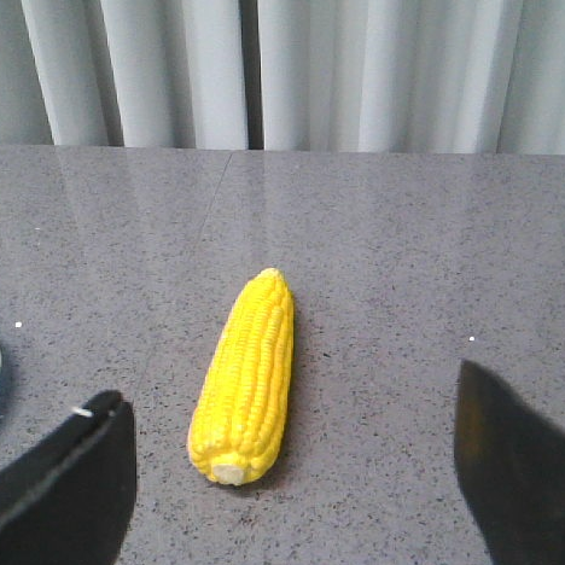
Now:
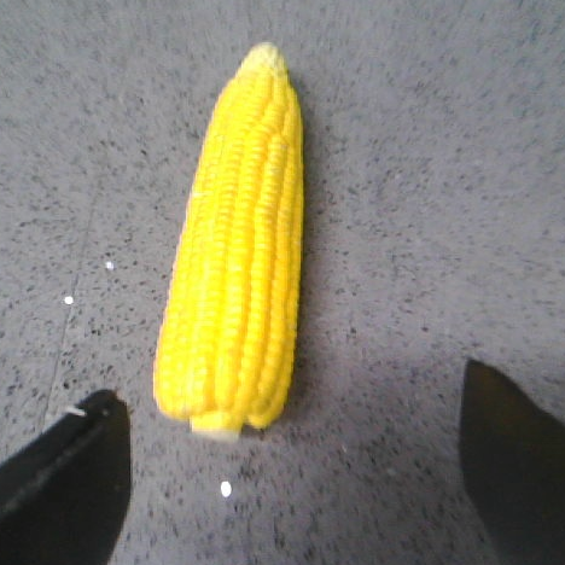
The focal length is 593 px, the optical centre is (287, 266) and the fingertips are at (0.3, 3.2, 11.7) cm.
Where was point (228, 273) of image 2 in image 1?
[243, 370]
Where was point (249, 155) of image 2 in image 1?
[259, 313]
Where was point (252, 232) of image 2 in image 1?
[260, 351]
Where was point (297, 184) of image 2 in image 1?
[289, 334]
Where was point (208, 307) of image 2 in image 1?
[229, 386]
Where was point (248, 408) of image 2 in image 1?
[251, 446]
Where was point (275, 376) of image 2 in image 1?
[270, 431]
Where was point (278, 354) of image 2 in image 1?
[273, 419]
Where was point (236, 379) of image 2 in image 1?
[245, 424]
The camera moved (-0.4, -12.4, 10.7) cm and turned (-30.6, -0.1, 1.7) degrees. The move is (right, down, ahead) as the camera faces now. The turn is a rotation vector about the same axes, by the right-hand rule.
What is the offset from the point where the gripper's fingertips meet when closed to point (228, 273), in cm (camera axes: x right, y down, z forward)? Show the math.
In image 1: (243, 370)
Lens distortion: small
Corrected for the turn = (243, 370) rotated by (30.6, 0.1, -1.7) degrees = (240, 44)
Disparity in y = 44 - 273 = -229 px
Pixels from centre = 44 - 266 = -222 px
Depth = (focal length * move down - pixels from centre * move ahead) / disparity = (593 * (-12.4) - (-222) * 10.7) / (-229) = (-7353.2 - (-2375.4)) / (-229) = -4977.8 / (-229) = 21.7 cm
Right of the camera = (x - centre x) * depth / focal length = (228 - 287) * 21.7 / 593 = -2.2 cm
Down from the camera = (y - centre y) * depth / focal length = (273 - 266) * 21.7 / 593 = 0.3 cm
From the fingertips = (right, down, depth) - fingertips = (-2.2, 0.3, 21.7) - (0.3, 3.2, 11.7) = (-2.5, -2.9, 10.0) cm
Would the fingertips close on that exact spot? no
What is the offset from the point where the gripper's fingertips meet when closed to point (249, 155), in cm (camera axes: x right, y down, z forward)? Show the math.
In image 1: (259, 313)
Lens distortion: small
Corrected for the turn = (259, 313) rotated by (30.6, 0.1, -1.7) degrees = (253, -23)
Disparity in y = -23 - 155 = -178 px
Pixels from centre = -23 - 266 = -289 px
Depth = (focal length * move down - pixels from centre * move ahead) / disparity = (593 * (-12.4) - (-289) * 10.7) / (-178) = (-7353.2 - (-3092.3)) / (-178) = -4260.9 / (-178) = 23.9 cm
Right of the camera = (x - centre x) * depth / focal length = (249 - 287) * 23.9 / 593 = -1.5 cm
Down from the camera = (y - centre y) * depth / focal length = (155 - 266) * 23.9 / 593 = -4.5 cm
From the fingertips = (right, down, depth) - fingertips = (-1.5, -4.5, 23.9) - (0.3, 3.2, 11.7) = (-1.8, -7.7, 12.2) cm
Would the fingertips close on that exact spot? no
